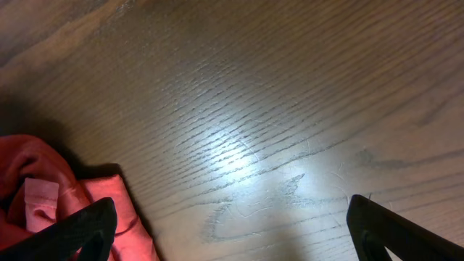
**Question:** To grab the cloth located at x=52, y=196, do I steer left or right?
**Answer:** Left

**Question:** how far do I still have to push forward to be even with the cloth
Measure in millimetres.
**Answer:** Around 79 millimeters

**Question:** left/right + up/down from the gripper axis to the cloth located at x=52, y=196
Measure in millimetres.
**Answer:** Left: 147 millimeters; down: 59 millimeters

